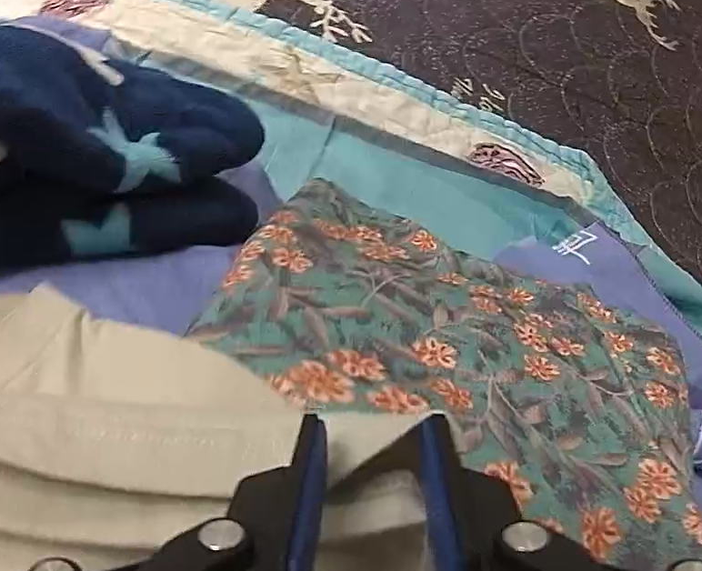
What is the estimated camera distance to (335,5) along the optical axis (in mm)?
700

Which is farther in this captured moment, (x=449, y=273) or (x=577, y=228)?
(x=577, y=228)

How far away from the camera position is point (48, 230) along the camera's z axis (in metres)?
0.218

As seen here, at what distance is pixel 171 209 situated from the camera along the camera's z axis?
27.2 centimetres

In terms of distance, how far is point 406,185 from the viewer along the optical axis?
1.688 feet

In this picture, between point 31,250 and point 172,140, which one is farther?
point 172,140

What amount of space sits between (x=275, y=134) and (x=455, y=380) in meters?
0.376

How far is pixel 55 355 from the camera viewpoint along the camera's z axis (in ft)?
0.564

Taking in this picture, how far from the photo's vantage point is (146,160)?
0.252m

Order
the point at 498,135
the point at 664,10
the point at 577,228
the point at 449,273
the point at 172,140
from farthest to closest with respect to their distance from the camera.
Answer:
1. the point at 664,10
2. the point at 498,135
3. the point at 577,228
4. the point at 449,273
5. the point at 172,140

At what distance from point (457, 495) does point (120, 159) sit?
21.7cm

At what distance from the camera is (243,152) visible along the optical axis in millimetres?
301

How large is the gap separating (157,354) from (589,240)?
0.431m

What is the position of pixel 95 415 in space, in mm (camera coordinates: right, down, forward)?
(-63, 32, 125)

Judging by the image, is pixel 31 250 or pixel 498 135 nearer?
pixel 31 250

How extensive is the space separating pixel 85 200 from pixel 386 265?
0.148 meters

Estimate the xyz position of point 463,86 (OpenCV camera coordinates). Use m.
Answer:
(0.145, -0.260, 0.689)

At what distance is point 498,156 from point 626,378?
436 mm

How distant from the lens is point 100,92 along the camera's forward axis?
0.811 feet

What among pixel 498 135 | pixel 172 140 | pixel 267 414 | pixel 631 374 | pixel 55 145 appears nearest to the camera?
pixel 267 414

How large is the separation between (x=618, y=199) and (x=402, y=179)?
0.977 ft

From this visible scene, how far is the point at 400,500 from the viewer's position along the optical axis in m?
0.119

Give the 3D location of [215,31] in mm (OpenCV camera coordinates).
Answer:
(-161, -296, 595)
